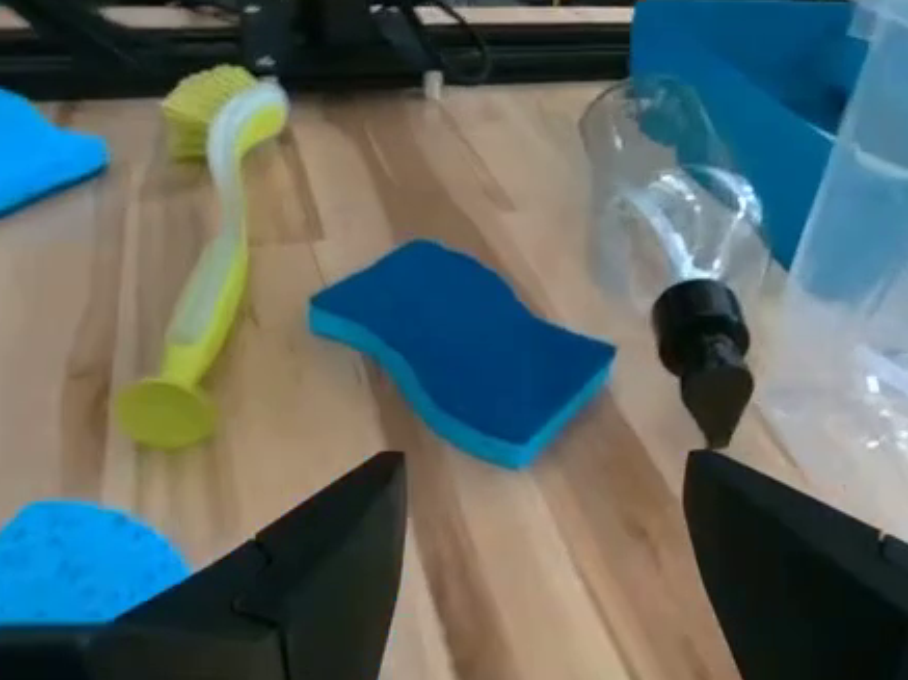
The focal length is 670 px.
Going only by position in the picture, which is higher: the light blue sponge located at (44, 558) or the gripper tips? The gripper tips.
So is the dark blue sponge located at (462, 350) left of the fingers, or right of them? Left.
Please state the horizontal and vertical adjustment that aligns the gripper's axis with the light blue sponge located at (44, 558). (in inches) Left by 4.9 inches; down by 2.0 inches.
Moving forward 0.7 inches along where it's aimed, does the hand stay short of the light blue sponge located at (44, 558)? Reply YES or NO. YES.
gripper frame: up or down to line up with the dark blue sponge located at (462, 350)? Down.
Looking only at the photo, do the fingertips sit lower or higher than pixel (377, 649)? Higher.
